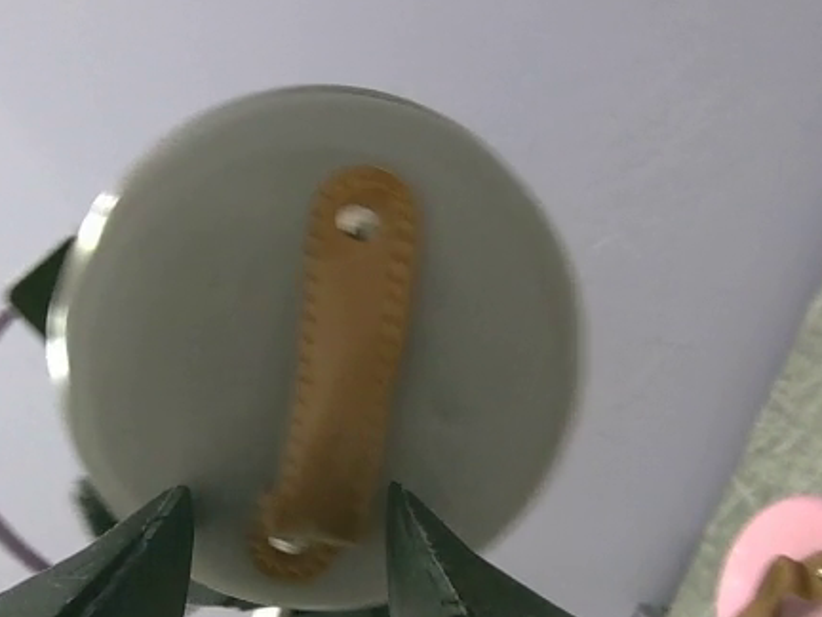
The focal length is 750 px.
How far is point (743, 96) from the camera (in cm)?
59.5
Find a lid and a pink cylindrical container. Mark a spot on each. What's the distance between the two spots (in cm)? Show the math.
Lid: pixel (489, 324), depth ≈ 14.4 cm
Pink cylindrical container: pixel (813, 570), depth ≈ 31.2 cm
Offset across the image ≈ 19.5 cm
Depth offset = 31.2 - 14.4 = 16.8 cm
Distance = sqrt(offset across the image^2 + depth offset^2) = sqrt(19.5^2 + 16.8^2) = 25.7 cm
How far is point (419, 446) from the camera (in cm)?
15.3
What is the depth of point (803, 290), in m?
0.640
